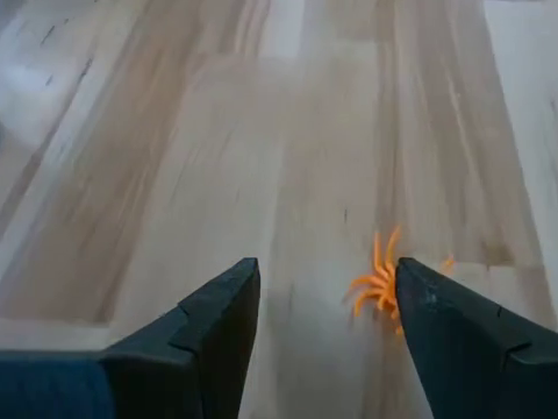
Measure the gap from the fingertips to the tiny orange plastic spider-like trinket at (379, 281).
0.018 m
